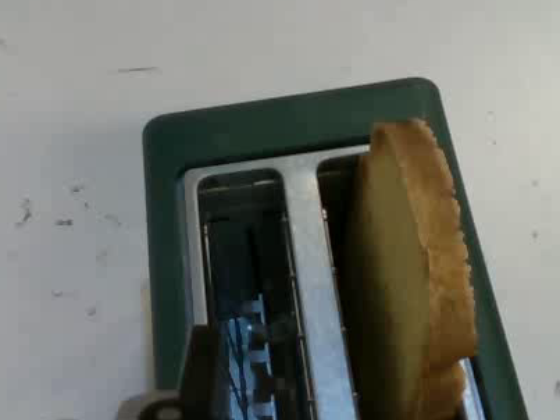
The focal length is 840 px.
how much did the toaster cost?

can't tell from the photo

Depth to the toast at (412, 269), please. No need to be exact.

It's 0.27 m away.

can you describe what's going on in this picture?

a dark green toaster with a silver metal top is seen from above on a white, marked-up surface. one of its two slots has a slice of bread standing in it, while the other has no bread. part of something dark pokes in at the bottom edge.

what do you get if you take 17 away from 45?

45 minus 17 is 28.

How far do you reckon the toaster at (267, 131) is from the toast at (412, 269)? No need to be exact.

Somewhere around 0.10 m.

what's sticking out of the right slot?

a slice of bread

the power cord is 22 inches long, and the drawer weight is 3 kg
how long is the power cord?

22 inches

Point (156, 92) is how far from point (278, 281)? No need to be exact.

Somewhere around 0.22 m.

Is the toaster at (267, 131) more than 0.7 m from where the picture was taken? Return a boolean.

false

